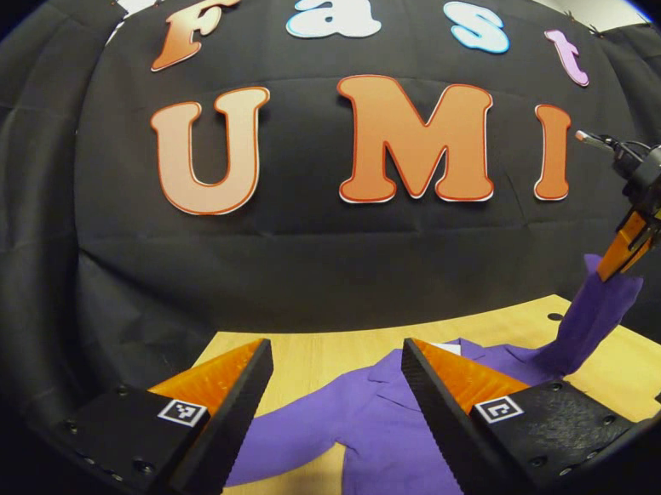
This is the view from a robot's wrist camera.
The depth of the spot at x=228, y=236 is 62.6 cm.
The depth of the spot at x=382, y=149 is 55.0 cm.
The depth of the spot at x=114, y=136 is 53.4 cm.
